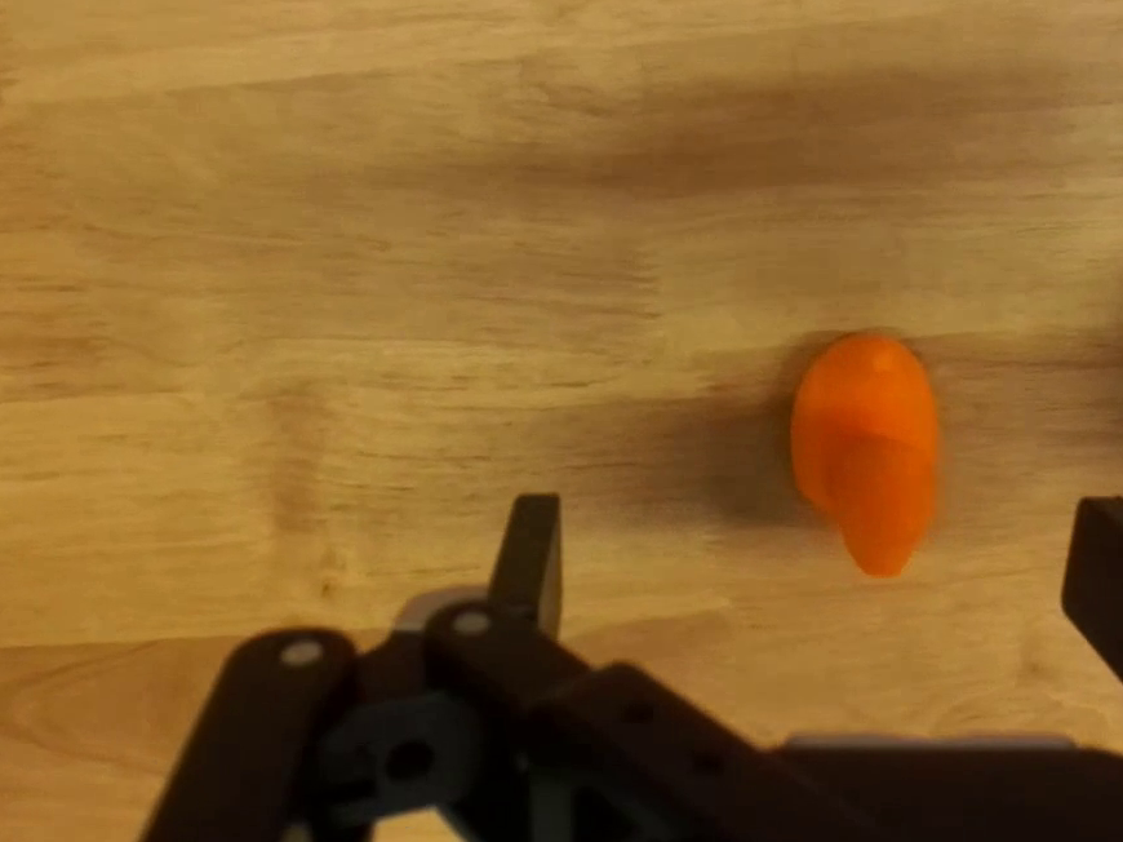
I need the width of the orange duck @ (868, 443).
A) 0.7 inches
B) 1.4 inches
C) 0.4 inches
B) 1.4 inches

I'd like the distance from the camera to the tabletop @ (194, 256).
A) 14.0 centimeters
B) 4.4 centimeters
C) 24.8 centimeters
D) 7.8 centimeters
C) 24.8 centimeters

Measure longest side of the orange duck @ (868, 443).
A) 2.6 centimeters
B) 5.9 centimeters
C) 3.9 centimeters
B) 5.9 centimeters

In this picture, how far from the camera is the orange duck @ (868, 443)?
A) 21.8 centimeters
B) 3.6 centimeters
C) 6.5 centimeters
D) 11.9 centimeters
A) 21.8 centimeters

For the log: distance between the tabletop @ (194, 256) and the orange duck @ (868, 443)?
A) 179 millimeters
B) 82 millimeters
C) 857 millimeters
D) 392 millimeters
A) 179 millimeters

